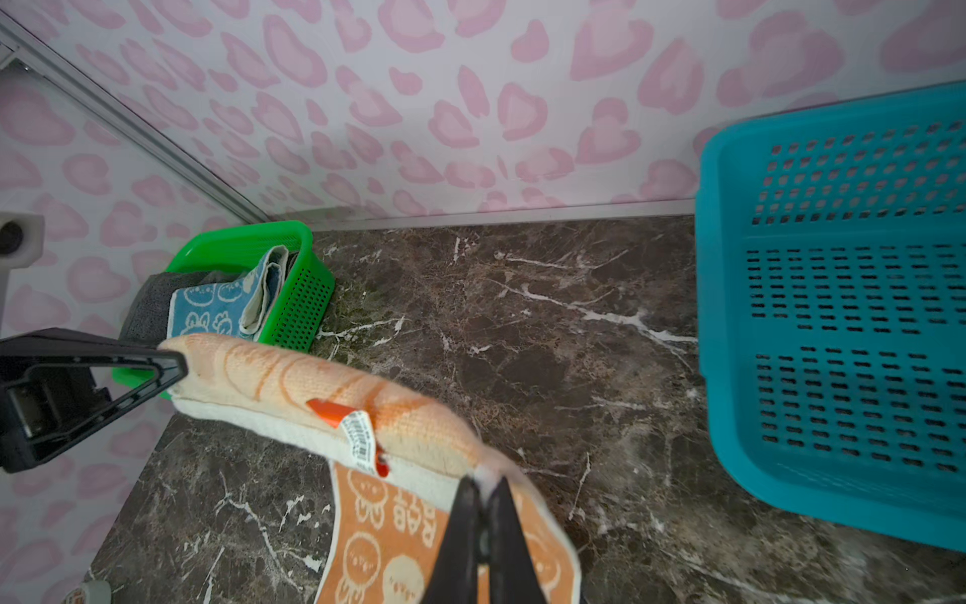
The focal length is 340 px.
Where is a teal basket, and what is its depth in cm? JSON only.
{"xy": [833, 194], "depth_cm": 28.1}
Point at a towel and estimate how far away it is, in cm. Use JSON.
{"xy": [226, 309], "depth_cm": 55.0}
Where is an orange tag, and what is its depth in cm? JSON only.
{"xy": [347, 418], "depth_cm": 12.8}
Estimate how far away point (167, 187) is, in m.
0.619
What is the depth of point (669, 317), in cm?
33.4
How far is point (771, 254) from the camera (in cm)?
31.6
